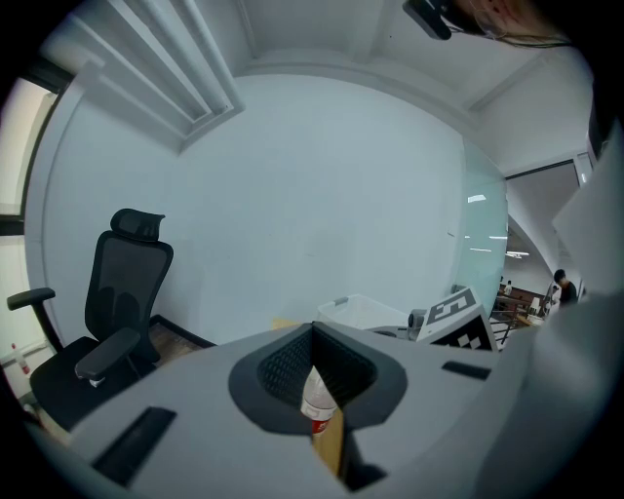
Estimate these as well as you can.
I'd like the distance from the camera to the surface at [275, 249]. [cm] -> 92
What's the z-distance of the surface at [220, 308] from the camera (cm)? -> 95
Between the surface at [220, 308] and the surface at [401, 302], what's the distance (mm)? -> 1327
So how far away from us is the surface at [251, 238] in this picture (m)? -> 0.92
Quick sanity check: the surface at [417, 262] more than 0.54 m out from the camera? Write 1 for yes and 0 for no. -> 1
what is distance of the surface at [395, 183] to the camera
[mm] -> 892
